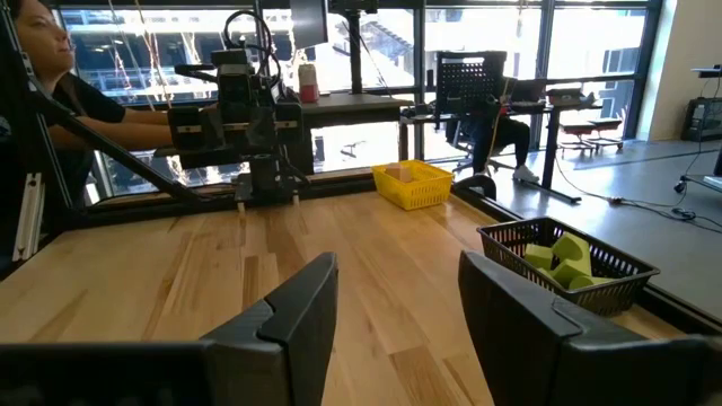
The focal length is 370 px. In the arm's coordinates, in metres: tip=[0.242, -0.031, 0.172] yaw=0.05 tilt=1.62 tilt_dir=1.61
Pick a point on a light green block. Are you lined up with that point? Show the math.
Light green block: at (537, 254)
Going straight down, the gripper lands: below the image
Offset right in the image ≈ 0.180 m
Offset up in the image ≈ 0.285 m
Image right, in the arm's axes = (cos(yaw), sin(yaw)) = (cos(0.05), sin(0.05)) = (0.999, 0.050)
Image up, in the arm's axes = (-sin(yaw), cos(yaw)) = (-0.050, 0.999)
Move = offset right × image right + offset up × image up = 0.180 × (0.999, 0.050) + 0.285 × (-0.050, 0.999) = (0.166, 0.294) m
Target = tip + move = (0.242, -0.031) + (0.166, 0.294) = (0.408, 0.263) m
Distance to move = √(0.166² + 0.294²) = 0.338 m
Lined up (within 0.02 m)? 0.338 ≥ 0.02, so no
